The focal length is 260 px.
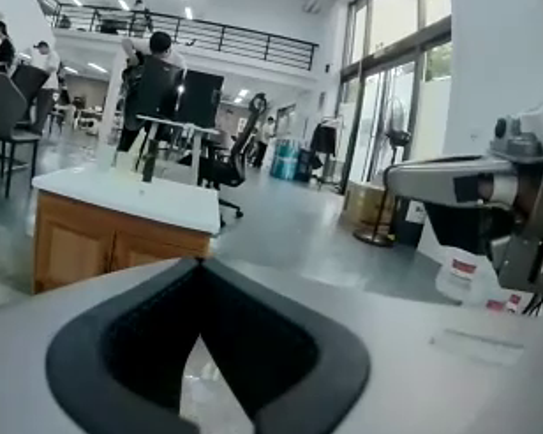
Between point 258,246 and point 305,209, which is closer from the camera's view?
point 258,246

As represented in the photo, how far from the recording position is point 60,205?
664 millimetres

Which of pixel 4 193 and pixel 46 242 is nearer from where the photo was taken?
pixel 46 242

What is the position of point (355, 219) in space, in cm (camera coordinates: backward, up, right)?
(-324.8, -4.8, 95.7)

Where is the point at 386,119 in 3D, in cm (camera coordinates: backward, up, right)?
(-395.5, 136.7, 179.7)

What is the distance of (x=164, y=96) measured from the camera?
1820 millimetres

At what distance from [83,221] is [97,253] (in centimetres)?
11.3

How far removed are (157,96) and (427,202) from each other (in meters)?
2.009

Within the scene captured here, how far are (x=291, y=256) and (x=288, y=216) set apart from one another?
1.025 m

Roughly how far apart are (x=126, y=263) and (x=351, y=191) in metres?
2.999

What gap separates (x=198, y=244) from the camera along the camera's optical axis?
0.793m

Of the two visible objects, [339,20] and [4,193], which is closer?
[4,193]

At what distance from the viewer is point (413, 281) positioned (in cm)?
206.4

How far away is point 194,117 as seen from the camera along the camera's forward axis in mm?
2004

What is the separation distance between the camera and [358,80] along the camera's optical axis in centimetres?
461.0

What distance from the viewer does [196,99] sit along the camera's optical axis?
6.428 ft

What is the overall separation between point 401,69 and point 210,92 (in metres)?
3.205

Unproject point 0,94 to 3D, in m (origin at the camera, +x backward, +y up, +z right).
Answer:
(-0.924, 0.626, -1.529)

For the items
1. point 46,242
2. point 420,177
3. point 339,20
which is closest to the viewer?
point 420,177

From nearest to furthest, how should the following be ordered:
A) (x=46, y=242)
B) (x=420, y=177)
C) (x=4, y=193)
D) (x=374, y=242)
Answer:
(x=420, y=177), (x=46, y=242), (x=4, y=193), (x=374, y=242)

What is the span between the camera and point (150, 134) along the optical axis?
5.387 ft

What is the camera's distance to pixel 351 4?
473.8 centimetres

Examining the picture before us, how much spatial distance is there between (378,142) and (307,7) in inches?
144.77
